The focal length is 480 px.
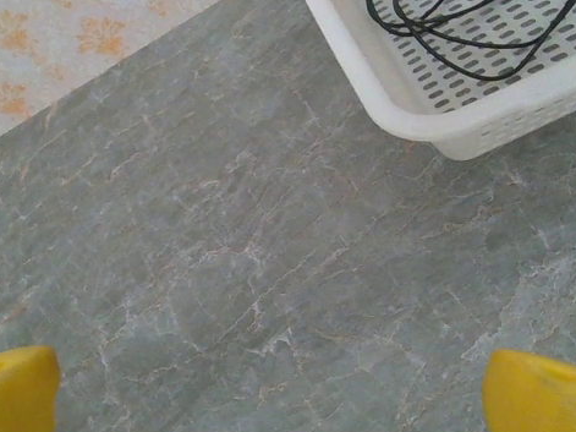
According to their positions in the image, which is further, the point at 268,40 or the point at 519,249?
the point at 268,40

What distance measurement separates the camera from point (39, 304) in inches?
16.91

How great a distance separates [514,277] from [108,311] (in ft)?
1.002

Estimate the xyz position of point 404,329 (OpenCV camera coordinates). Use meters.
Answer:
(0.071, 0.069, 0.299)

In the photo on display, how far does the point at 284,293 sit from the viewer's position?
0.340m

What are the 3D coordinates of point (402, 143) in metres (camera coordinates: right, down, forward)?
(0.083, -0.053, 0.349)

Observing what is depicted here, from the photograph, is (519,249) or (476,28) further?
(476,28)

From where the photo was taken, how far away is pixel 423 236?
1.039ft

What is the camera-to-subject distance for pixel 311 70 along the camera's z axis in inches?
16.23

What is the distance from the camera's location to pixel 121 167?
460mm

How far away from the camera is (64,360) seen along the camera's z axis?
393 millimetres

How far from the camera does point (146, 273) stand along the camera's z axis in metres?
0.395

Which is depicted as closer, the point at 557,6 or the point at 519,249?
the point at 519,249

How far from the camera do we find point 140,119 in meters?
0.477

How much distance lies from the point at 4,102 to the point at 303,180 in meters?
0.395

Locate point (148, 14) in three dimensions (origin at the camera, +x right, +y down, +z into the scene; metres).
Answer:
(-0.150, -0.217, 0.498)

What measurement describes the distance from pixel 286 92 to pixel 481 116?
22.3 cm

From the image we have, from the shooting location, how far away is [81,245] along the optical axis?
0.438 m

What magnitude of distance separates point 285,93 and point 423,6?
133 millimetres

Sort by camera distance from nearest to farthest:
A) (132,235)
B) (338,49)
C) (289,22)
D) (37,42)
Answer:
(338,49), (132,235), (289,22), (37,42)

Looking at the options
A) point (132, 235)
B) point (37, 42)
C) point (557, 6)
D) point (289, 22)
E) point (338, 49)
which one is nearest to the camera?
point (338, 49)

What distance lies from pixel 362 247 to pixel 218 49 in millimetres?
266

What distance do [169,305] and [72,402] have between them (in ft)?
0.353
